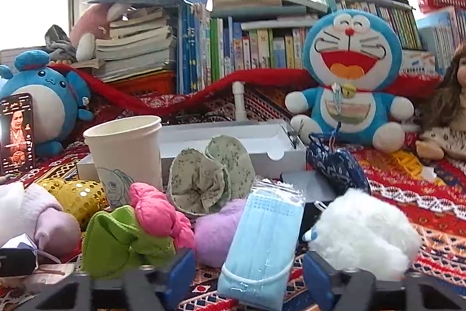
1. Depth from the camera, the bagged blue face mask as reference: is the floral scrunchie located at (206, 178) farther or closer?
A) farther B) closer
A) farther
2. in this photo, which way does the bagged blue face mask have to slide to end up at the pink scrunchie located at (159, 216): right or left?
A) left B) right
A) left
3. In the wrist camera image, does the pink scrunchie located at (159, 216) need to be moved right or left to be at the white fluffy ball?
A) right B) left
A) right
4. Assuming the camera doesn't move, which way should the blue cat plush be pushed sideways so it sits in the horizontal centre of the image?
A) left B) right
A) left
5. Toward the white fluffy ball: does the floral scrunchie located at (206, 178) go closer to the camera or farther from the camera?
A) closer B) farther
A) closer
